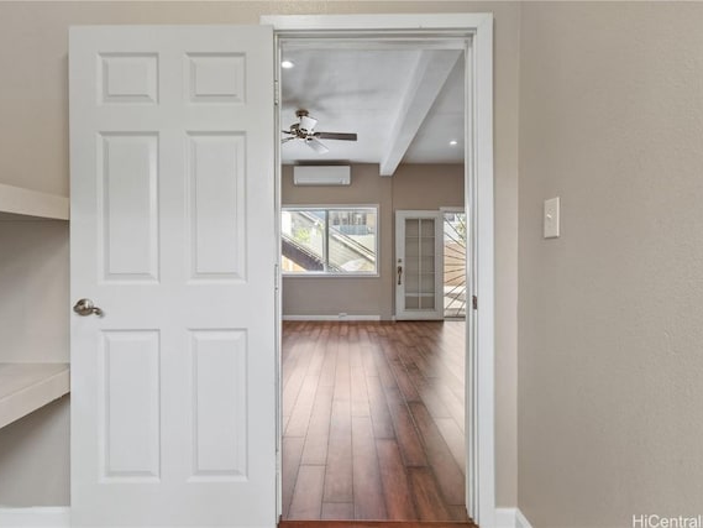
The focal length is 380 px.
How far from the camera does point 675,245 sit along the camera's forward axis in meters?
0.88

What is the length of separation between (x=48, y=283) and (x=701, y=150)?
225 cm

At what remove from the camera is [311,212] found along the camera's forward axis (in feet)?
24.1

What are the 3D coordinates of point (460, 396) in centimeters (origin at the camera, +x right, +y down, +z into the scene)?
(91, 111, 321)

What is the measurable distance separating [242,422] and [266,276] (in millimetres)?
620

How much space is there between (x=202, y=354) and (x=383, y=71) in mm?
2980

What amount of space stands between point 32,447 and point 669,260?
2.39m

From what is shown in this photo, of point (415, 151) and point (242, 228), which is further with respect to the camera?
point (415, 151)

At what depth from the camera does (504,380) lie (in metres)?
1.67

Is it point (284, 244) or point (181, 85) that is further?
point (284, 244)

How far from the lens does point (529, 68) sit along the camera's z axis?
158 cm

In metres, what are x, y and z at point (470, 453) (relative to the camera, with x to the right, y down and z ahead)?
(0.52, 0.84, 1.70)

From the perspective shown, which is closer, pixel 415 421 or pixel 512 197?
pixel 512 197

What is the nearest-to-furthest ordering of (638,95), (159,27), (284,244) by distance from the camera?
(638,95), (159,27), (284,244)

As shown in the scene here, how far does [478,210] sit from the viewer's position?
1.65 metres

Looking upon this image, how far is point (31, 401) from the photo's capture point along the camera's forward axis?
1.37 metres

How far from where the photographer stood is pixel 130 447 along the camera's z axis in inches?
61.4

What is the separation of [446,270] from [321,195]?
2.87 metres

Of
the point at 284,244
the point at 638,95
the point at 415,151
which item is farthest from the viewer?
the point at 284,244

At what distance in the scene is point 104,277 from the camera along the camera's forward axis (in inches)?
61.3

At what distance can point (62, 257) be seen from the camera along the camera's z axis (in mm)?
1630

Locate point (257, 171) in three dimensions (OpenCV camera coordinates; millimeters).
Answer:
(-394, -387, 1569)

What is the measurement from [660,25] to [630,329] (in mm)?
745
